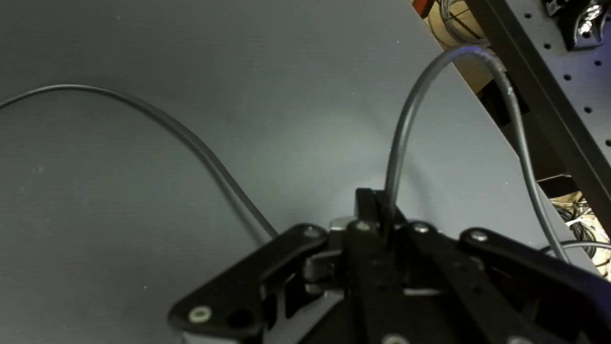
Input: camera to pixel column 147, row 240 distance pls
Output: Roughly 27.8 cm.
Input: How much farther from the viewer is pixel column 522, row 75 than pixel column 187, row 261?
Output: Roughly 4.1 cm.
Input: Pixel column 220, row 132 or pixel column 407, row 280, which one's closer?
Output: Pixel column 407, row 280.
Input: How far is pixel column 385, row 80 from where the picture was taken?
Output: Roughly 30.7 cm.
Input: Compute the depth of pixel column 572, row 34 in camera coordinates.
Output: Roughly 29.8 cm.
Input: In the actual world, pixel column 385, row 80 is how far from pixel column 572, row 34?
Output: Roughly 16.0 cm.
